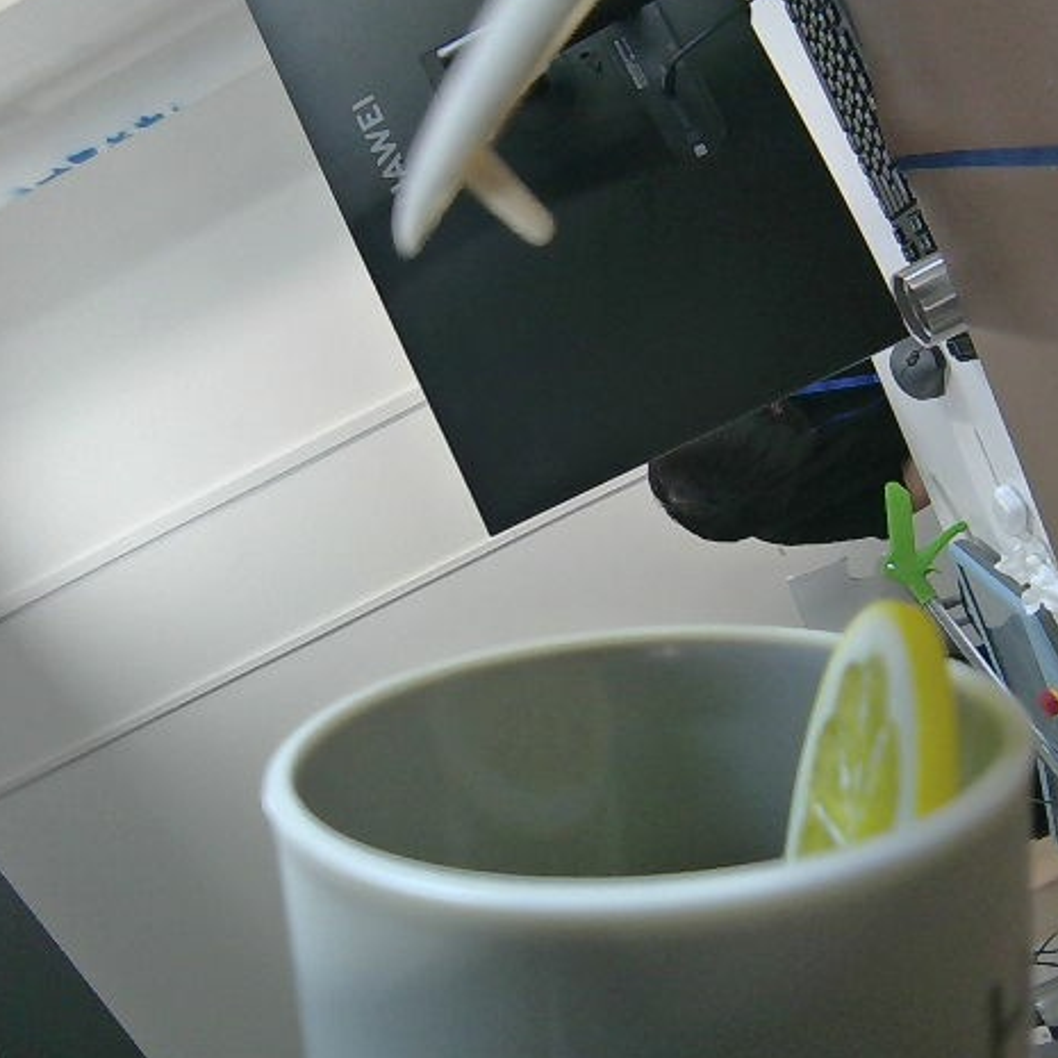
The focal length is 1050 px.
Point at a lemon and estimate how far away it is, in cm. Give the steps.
Position in the image: (879, 733)
Edges: (808, 724), (961, 747)
Apparent size = √((961 - 808)² + (747 - 724)²) = 155 px
Real size ≈ 1.9 cm
Distance from the camera = focal length × real size / apparent size = 1050 × 1.9 / 155 = 12.9 cm
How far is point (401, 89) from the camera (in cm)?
73.3
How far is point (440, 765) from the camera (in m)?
0.14
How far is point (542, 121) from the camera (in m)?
0.73
